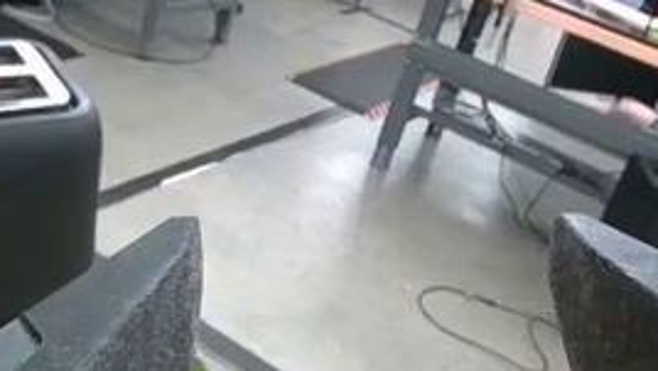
sensor-to-point at 200,8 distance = 4.1 meters
sensor-to-point at 536,114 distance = 2.8 meters
sensor-to-point at 379,335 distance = 2.2 meters
